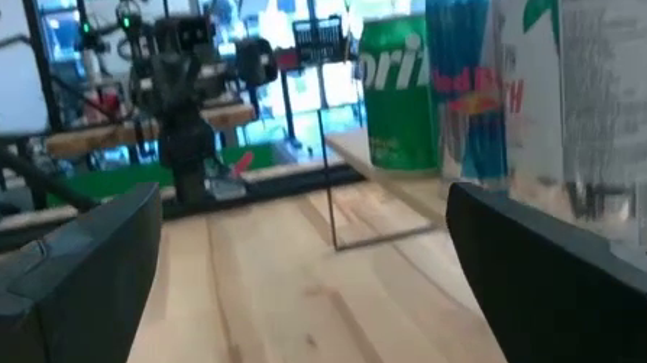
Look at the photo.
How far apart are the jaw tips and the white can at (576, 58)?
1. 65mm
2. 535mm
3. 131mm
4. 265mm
3
